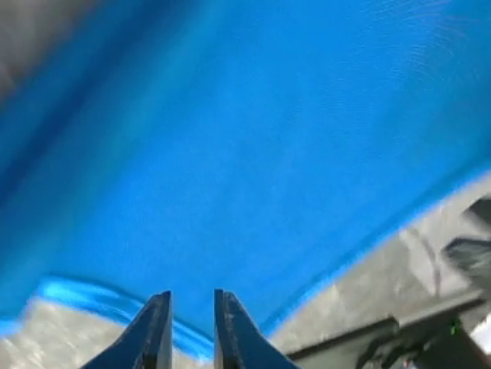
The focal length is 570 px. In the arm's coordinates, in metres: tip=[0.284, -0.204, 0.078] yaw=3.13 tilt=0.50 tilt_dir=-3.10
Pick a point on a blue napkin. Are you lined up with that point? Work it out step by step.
Blue napkin: at (330, 50)
Spot straight below the gripper: (113, 181)
Gap right in the image ≈ 0.096 m
Gap up in the image ≈ 0.009 m
Image right, in the arm's axes = (cos(yaw), sin(yaw)) = (cos(3.13), sin(3.13)) = (-1.000, 0.012)
Image up, in the arm's axes = (-sin(yaw), cos(yaw)) = (-0.012, -1.000)
Move = gap right × image right + gap up × image up = 0.096 × (-1.000, 0.012) + 0.009 × (-0.012, -1.000) = (-0.096, -0.008) m
Target = tip + move = (0.284, -0.204) + (-0.096, -0.008) = (0.188, -0.212) m
Distance to move = √((-0.096)² + (-0.008)²) = 0.096 m
Lined up (within 0.02 m)? 0.096 ≥ 0.02, so no
